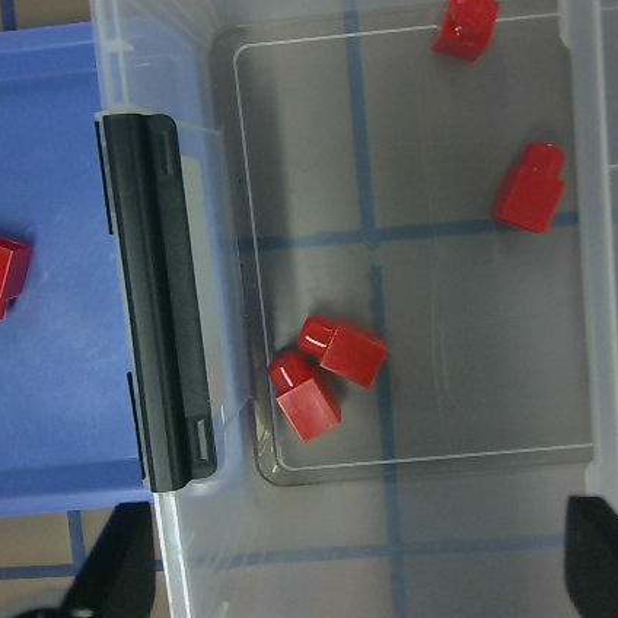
Q: How far is the red block at x=534, y=187 laterally from where the fingertips are?
[1] 13.2 cm to the right [2] 13.2 cm to the left
A: 1
Q: How much does the wrist need to advance for the fingertips to be even with the red block at x=534, y=187?
[1] 28.1 cm [2] 49.5 cm
A: 1
